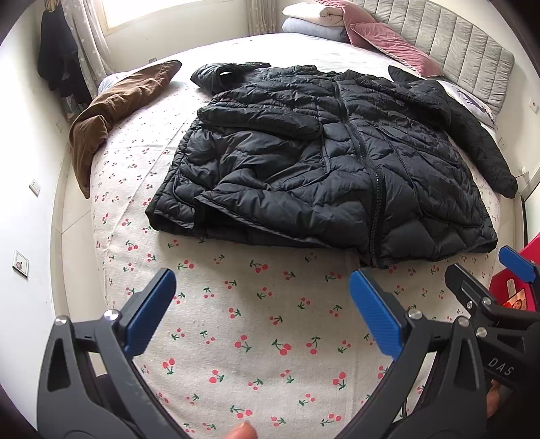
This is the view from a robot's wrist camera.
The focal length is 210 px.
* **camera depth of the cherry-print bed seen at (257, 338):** 16 cm
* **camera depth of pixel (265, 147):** 25 cm
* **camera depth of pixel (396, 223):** 17 cm
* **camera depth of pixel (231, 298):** 19 cm
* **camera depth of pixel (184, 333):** 16 cm
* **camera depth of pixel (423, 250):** 16 cm
